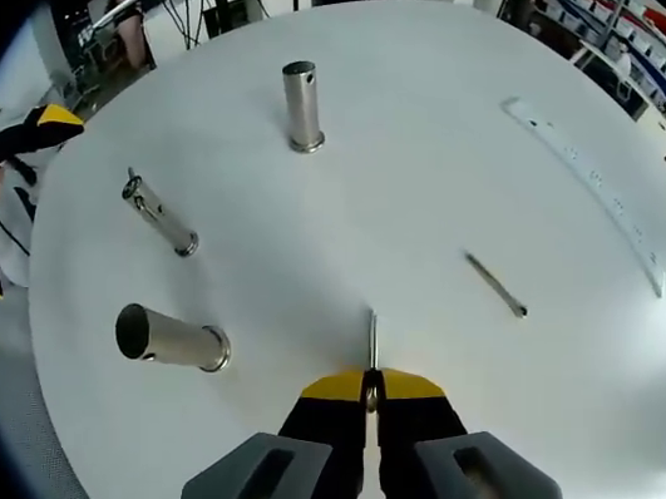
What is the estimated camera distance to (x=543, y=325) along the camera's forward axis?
0.123 metres

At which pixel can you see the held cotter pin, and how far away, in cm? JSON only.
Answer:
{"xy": [374, 342], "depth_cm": 12.7}

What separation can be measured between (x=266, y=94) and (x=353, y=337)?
226mm

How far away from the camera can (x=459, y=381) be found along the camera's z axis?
11.6 centimetres

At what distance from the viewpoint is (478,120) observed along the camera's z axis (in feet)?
0.655

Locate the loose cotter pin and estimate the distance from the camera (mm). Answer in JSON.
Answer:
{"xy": [493, 283], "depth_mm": 137}

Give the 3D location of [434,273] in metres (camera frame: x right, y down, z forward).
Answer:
(0.057, 0.014, 0.141)

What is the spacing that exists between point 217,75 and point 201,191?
19.0 cm

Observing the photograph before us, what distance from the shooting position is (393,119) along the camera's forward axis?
0.196 meters

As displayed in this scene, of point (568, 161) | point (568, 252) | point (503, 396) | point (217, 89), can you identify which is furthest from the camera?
point (217, 89)

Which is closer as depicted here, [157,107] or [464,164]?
[464,164]

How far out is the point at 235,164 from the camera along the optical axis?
18.0 centimetres

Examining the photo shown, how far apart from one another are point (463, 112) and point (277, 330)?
0.783 feet

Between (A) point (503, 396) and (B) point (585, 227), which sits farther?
(B) point (585, 227)

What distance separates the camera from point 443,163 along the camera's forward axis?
0.575 feet

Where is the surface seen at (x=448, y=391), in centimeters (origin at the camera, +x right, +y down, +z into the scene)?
(5.8, 7.4, 11.4)

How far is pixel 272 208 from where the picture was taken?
6.40 inches

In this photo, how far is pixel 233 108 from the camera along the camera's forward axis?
21.3 cm

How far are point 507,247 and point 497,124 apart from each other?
5.40 inches
